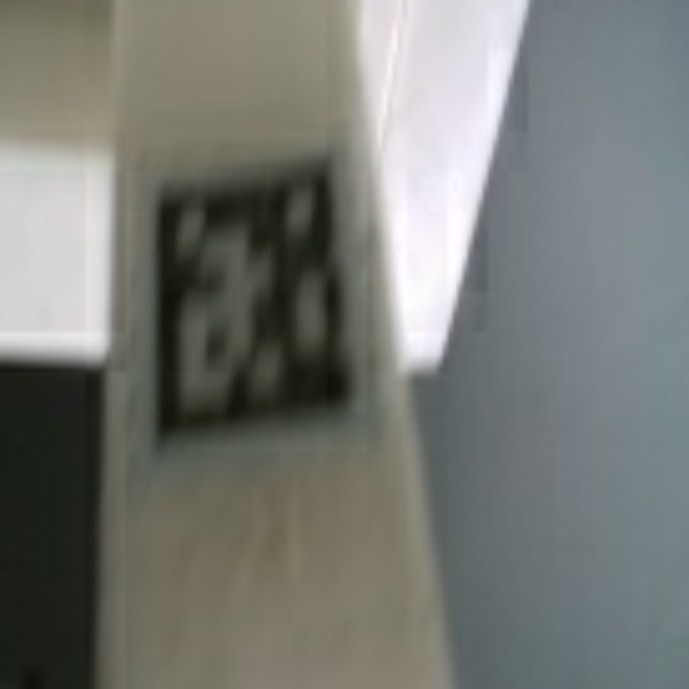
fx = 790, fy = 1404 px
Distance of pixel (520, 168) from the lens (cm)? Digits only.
17.9

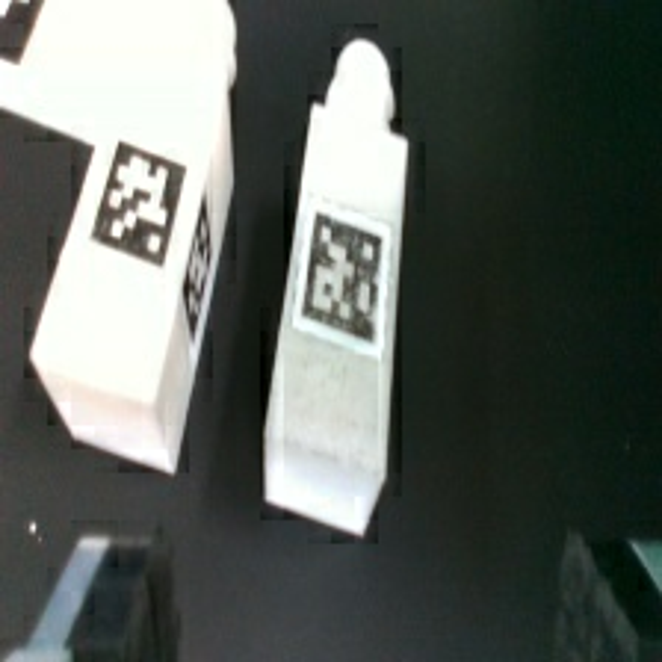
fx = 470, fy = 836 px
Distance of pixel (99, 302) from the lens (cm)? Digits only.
11.4

